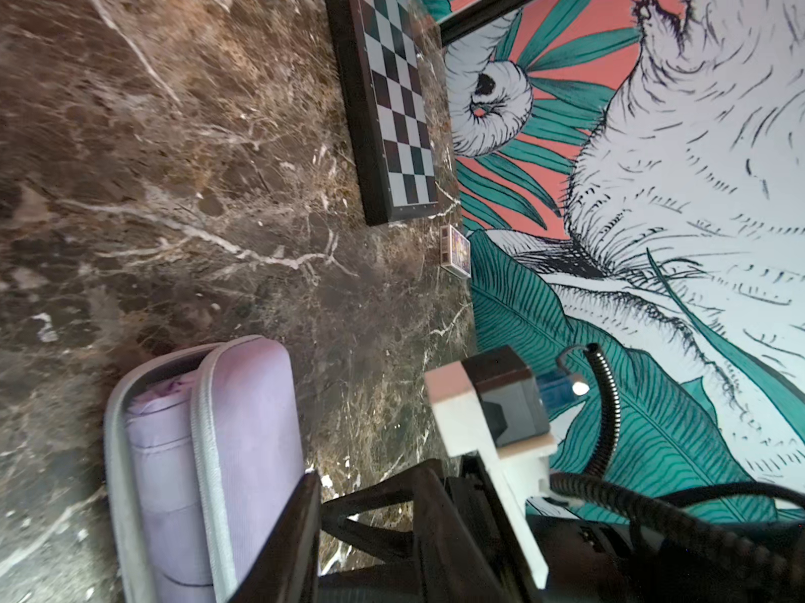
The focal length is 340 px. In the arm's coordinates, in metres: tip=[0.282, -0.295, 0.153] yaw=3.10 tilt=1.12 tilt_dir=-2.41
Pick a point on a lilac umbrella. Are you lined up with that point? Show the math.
Lilac umbrella: at (158, 460)
Where the gripper would land if lowered vertically: (178, 444)
Offset right in the image ≈ -0.005 m
Offset up in the image ≈ -0.007 m
Image right, in the arm's axes = (cos(yaw), sin(yaw)) = (cos(3.10), sin(3.10)) = (-0.999, 0.042)
Image up, in the arm's axes = (-sin(yaw), cos(yaw)) = (-0.042, -0.999)
Move = offset right · image right + offset up · image up = -0.005 · (-0.999, 0.042) + (-0.007) · (-0.042, -0.999) = (0.005, 0.007) m
New position = tip + move = (0.282, -0.295) + (0.005, 0.007) = (0.287, -0.288) m
Length of the move = √(0.005² + 0.007²) = 0.009 m
Lined up (within 0.02 m)? 0.009 < 0.02, so yes
